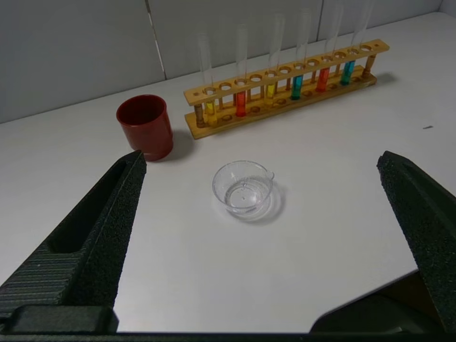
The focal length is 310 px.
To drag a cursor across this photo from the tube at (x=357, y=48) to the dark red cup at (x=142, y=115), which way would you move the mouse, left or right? Left
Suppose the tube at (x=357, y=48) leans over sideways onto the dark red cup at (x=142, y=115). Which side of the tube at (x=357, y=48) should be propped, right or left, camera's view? Left
